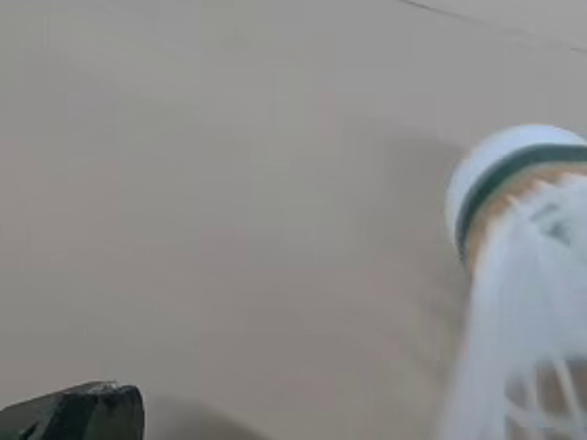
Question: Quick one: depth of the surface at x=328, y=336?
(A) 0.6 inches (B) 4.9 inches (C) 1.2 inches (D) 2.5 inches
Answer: (B)

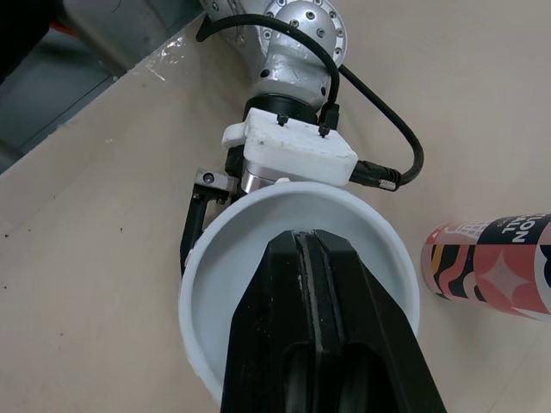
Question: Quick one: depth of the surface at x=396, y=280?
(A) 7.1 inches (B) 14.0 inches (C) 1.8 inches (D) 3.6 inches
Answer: (D)

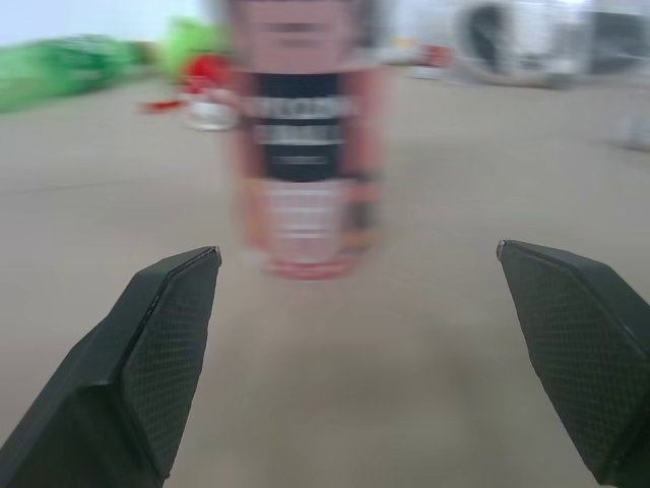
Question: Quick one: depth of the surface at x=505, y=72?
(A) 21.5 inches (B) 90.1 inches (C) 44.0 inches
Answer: (A)

